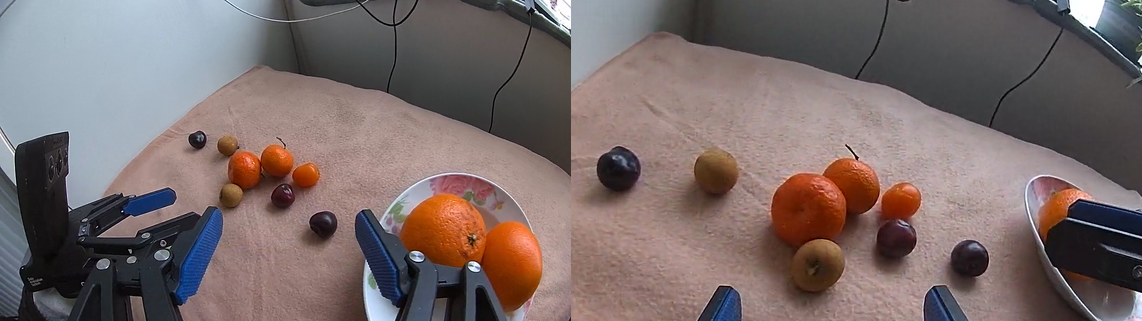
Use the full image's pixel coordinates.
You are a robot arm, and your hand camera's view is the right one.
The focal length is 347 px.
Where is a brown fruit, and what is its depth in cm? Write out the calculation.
Location: (818, 265)
Opposite edges: (790, 266), (844, 266)
Span in pixels = 844 - 790 = 54 px
True span ≈ 2.7 cm
Depth = focal length × true span / span in pixels = 347 × 2.7 / 54 = 17.4 cm
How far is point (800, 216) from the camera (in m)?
0.178
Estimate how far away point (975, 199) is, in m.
0.272
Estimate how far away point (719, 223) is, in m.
0.188
